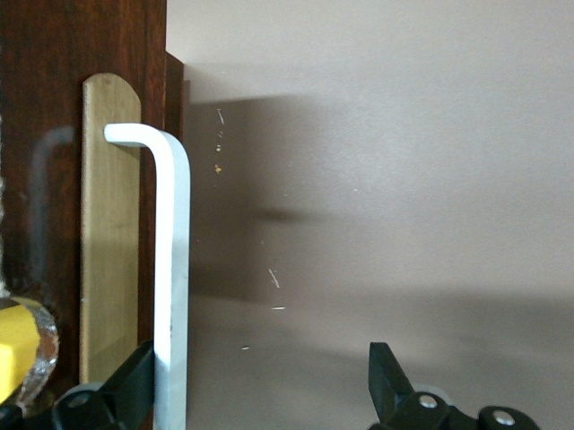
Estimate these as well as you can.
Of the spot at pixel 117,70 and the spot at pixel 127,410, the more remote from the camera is the spot at pixel 117,70.
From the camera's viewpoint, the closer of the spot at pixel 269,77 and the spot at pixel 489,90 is the spot at pixel 489,90.
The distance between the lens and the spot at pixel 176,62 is 29 cm.
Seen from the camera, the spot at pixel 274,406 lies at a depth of 28 cm.
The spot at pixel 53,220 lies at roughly 13 cm from the camera.
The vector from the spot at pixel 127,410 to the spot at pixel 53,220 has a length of 8 cm.
